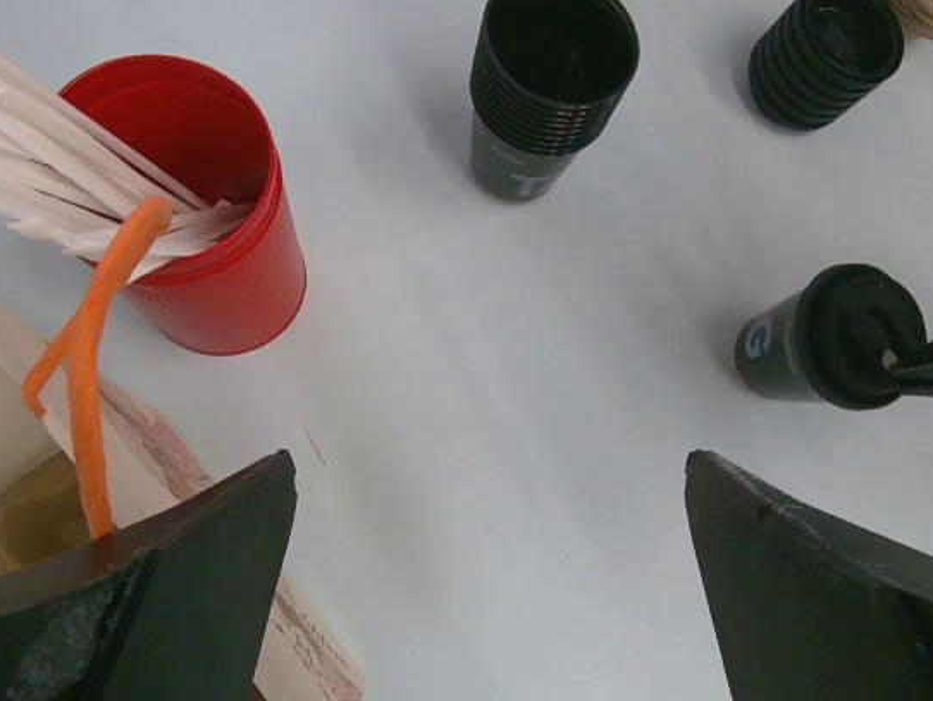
The gap between the jaw tips and the red cup at column 222, row 302 is about 25 cm.
